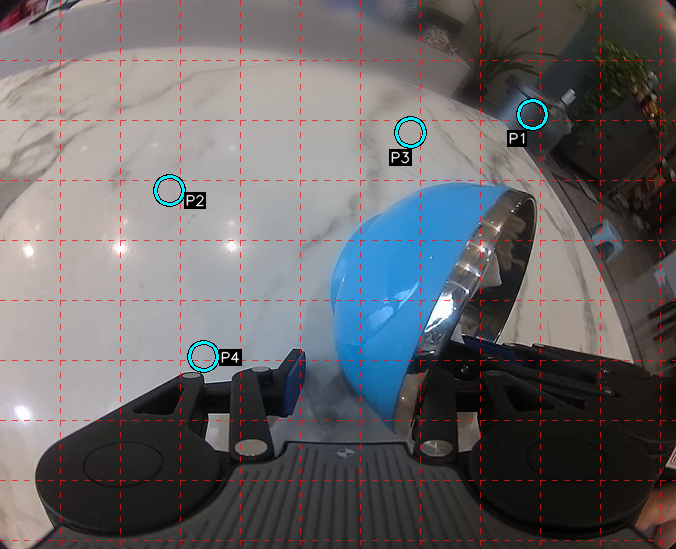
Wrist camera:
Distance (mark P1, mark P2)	183.9 cm
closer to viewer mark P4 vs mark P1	Mark P4
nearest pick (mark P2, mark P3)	Mark P2
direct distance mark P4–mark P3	33.5 cm
